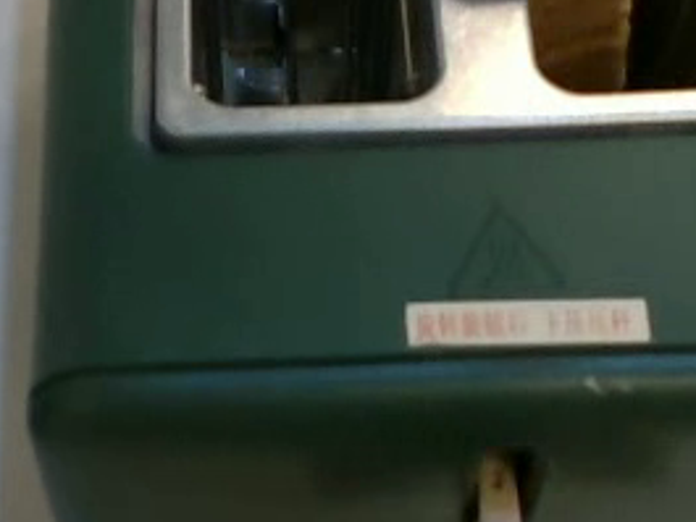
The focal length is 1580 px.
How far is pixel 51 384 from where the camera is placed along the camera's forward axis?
203 millimetres

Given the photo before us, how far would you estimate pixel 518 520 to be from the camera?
0.707ft

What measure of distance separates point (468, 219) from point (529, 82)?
25mm

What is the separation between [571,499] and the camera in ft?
0.730

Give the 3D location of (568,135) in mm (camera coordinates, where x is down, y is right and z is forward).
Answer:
(-17, 30, 222)

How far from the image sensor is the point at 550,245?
211 millimetres

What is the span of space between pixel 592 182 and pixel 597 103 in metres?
0.014

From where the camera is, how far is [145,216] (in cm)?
21.3

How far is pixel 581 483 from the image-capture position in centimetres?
21.8

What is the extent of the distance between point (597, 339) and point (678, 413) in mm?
14

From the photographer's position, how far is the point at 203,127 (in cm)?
22.0

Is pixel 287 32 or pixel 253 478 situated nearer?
pixel 253 478

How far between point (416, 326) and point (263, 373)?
2.1cm

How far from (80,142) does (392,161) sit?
0.043 m

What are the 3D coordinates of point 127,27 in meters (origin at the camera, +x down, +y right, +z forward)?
(-0.034, -0.032, 0.230)

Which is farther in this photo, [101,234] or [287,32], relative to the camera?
[287,32]

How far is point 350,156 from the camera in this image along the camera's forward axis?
218 millimetres

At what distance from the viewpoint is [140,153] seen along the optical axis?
0.716 ft

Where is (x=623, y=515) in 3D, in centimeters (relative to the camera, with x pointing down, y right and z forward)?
(3.6, 3.9, 22.8)

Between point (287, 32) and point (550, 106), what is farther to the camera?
point (287, 32)
